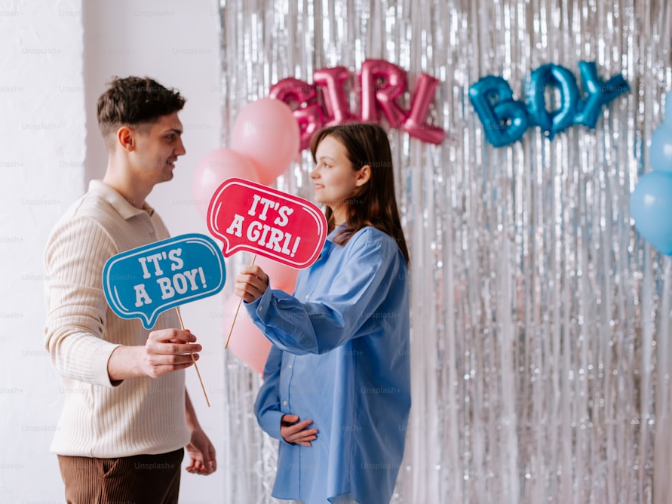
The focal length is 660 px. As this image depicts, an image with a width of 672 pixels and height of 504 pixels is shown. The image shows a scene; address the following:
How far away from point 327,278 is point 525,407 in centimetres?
160

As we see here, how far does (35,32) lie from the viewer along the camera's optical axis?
2.45 m

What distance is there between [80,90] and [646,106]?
230 centimetres

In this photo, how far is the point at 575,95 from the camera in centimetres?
269

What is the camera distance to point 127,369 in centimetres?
118

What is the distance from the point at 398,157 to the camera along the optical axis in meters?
2.74

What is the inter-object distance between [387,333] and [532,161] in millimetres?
1523

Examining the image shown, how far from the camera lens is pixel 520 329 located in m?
2.78

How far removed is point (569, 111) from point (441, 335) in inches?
41.6

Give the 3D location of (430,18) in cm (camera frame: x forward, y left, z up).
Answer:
(274, -39, 97)

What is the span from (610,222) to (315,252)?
1852 millimetres

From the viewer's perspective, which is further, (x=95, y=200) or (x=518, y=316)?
(x=518, y=316)

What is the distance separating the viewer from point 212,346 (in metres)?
2.78

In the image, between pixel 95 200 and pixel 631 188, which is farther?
pixel 631 188

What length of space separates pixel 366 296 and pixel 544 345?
1.62 m

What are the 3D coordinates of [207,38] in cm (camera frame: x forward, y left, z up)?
(276, 54, 90)

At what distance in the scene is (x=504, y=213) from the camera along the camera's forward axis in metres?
2.77

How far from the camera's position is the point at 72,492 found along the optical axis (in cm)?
133

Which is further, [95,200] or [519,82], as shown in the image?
[519,82]

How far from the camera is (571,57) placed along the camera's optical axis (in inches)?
109

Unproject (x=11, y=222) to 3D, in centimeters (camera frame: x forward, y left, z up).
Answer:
(244, 119, 11)
